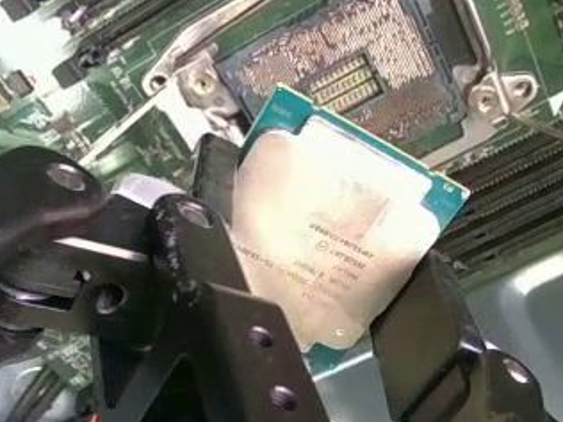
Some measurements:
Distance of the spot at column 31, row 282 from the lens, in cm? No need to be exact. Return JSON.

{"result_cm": 10}

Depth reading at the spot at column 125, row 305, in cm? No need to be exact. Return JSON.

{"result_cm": 11}

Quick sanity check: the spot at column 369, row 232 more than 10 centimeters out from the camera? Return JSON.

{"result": true}

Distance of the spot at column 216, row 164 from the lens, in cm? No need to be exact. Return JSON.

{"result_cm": 13}

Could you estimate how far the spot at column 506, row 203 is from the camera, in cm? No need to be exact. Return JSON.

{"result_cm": 24}

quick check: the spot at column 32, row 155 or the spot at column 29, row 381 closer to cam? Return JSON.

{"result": "spot at column 32, row 155"}

